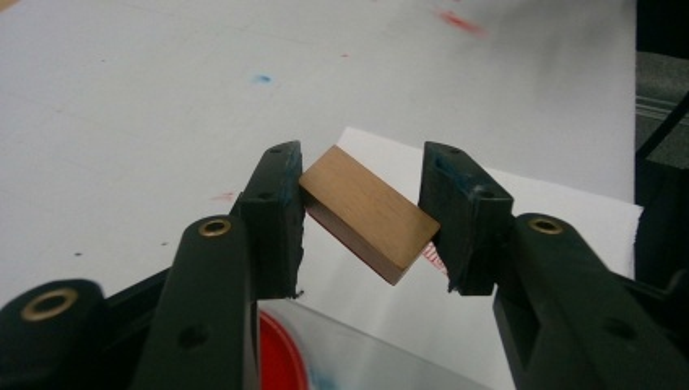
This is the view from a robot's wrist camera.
is pixel (190, 161) behind pixel (91, 31) depth-wise
Return a boolean.
Answer: false
is pixel (272, 43) behind pixel (372, 262) depth-wise
Return a boolean.
Answer: true
is pixel (51, 36) behind pixel (213, 273) depth-wise
Return a boolean.
Answer: true
Can you measure pixel (51, 36) to pixel (272, 43)?
Answer: The Euclidean distance from pixel (51, 36) to pixel (272, 43) measures 7.3 in.
